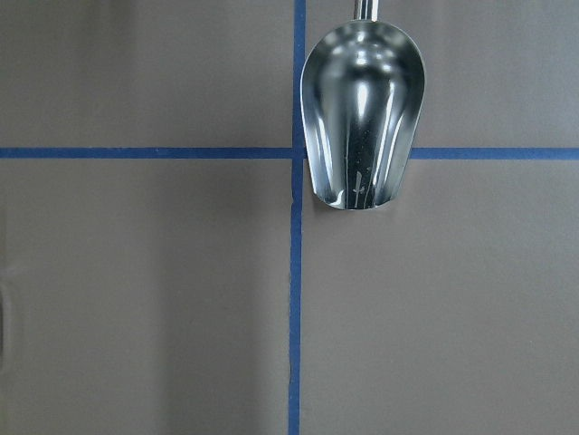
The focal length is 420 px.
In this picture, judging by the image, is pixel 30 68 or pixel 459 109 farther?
pixel 30 68

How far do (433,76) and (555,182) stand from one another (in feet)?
0.448

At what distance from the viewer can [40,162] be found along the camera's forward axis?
382 mm

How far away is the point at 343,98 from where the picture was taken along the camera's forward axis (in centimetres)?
32.8

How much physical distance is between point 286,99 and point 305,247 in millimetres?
132

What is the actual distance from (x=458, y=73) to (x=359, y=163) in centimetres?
12.0

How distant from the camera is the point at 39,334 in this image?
1.253 feet

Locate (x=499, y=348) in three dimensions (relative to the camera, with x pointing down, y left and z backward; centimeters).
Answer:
(11.3, -17.9, -35.8)

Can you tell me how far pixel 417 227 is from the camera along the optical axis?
362 millimetres

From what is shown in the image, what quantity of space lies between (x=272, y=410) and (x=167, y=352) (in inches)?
4.18

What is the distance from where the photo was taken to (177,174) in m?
0.374

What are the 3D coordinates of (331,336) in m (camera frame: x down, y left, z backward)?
(0.105, -0.036, -0.366)

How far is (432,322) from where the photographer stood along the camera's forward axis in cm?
36.1

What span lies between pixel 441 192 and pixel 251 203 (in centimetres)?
16.4

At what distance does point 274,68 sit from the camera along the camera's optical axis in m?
0.369

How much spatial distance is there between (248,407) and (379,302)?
5.86 inches

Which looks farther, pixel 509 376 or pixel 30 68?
pixel 30 68

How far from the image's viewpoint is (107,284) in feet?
1.241

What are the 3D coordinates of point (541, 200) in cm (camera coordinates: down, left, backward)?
(-1.3, -21.3, -35.5)

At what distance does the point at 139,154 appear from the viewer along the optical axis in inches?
14.81
